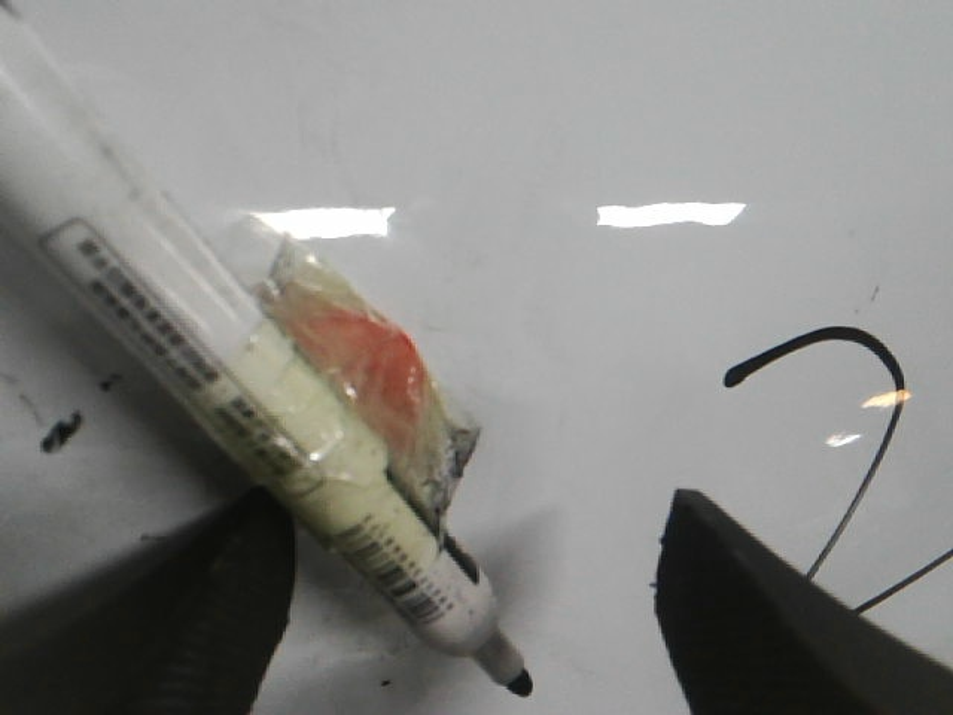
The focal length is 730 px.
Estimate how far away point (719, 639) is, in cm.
9.2
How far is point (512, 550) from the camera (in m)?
0.143
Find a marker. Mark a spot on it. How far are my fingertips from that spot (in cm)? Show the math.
Where the fingertips would meet: pixel (474, 536), depth ≈ 11.6 cm
Marker: pixel (81, 204), depth ≈ 7.7 cm
Ahead = object depth - fingertip depth = 7.7 - 11.6 = -3.9 cm
Right of the fingertips ≈ -4.1 cm
Down from the fingertips ≈ -4.6 cm
Distance = √(ahead² + right² + down²) = √((-3.9)² + (-4.1)² + (-4.6)²) = 7.3 cm
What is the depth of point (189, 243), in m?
0.086
